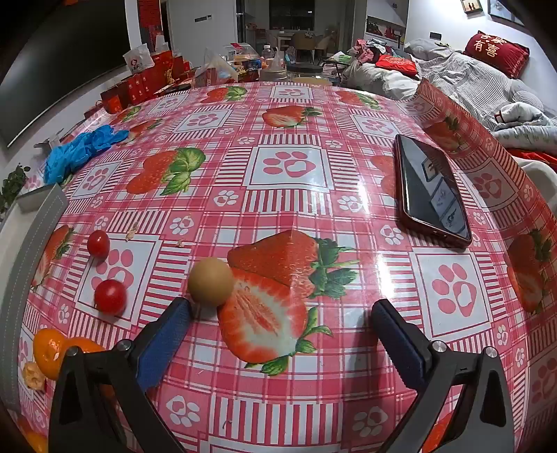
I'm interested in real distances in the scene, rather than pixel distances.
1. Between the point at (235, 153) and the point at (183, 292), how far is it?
Roughly 5.8 inches.
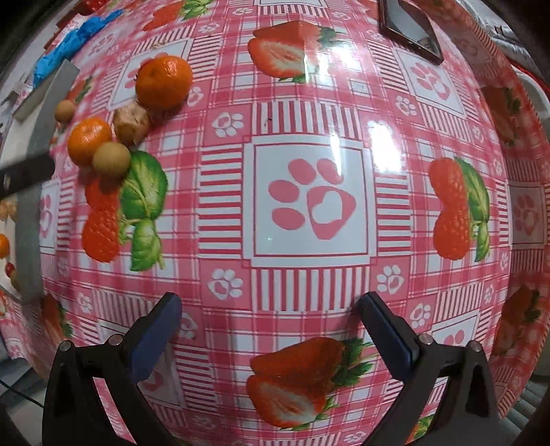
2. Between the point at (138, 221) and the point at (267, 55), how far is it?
Roughly 5.9 inches.
